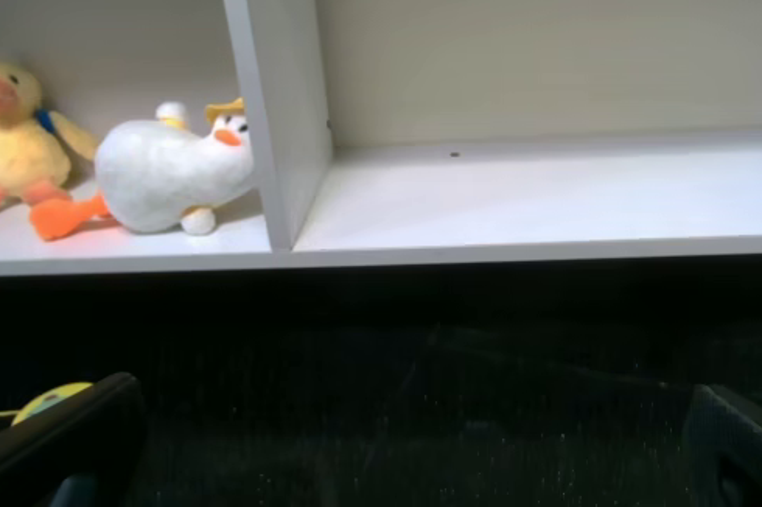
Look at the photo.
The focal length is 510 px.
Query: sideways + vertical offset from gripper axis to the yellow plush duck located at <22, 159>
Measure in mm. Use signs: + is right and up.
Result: -302, -68
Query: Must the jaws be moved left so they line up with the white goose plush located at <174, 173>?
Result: Yes.
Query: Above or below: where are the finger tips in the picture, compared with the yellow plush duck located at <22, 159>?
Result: Below.
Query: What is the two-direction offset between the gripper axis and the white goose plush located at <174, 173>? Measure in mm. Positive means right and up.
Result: -143, -49
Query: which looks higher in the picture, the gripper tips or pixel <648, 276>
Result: Pixel <648, 276>.
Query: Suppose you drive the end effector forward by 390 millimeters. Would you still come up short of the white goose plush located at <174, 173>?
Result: No.
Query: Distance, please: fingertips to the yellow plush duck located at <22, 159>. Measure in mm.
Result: 437
